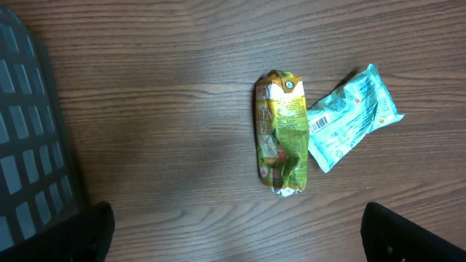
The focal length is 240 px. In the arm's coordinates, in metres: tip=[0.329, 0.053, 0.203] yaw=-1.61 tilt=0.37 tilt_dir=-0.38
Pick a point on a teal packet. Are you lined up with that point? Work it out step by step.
Teal packet: at (357, 110)
Going straight down, the gripper lands at: (212, 139)
Gap right in the image ~ 0.180 m
Gap up in the image ~ 0.039 m
Image right, in the arm's axes = (cos(yaw), sin(yaw)) = (cos(-1.61), sin(-1.61)) = (-0.039, -0.999)
Image up, in the arm's axes = (-sin(yaw), cos(yaw)) = (0.999, -0.039)
Move = gap right * image right + gap up * image up = 0.180 * (-0.039, -0.999) + 0.039 * (0.999, -0.039) = (0.032, -0.181) m
Target = tip + move = (0.329, 0.053) + (0.032, -0.181) = (0.361, -0.128) m
Distance to move = sqrt(0.032**2 + (-0.181)**2) = 0.184 m
Lined up (within 0.02 m)? 0.184 >= 0.02, so no
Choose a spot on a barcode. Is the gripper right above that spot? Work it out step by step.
Barcode: at (321, 123)
Going straight down, the gripper lands at: (212, 139)
Gap right in the image ~ 0.134 m
Gap up in the image ~ 0.022 m
Image right, in the arm's axes = (cos(yaw), sin(yaw)) = (cos(-1.61), sin(-1.61)) = (-0.039, -0.999)
Image up, in the arm's axes = (-sin(yaw), cos(yaw)) = (0.999, -0.039)
Move = gap right * image right + gap up * image up = 0.134 * (-0.039, -0.999) + 0.022 * (0.999, -0.039) = (0.017, -0.135) m
Target = tip + move = (0.329, 0.053) + (0.017, -0.135) = (0.346, -0.082) m
Distance to move = sqrt(0.017**2 + (-0.135)**2) = 0.136 m
Lined up (within 0.02 m)? 0.136 >= 0.02, so no
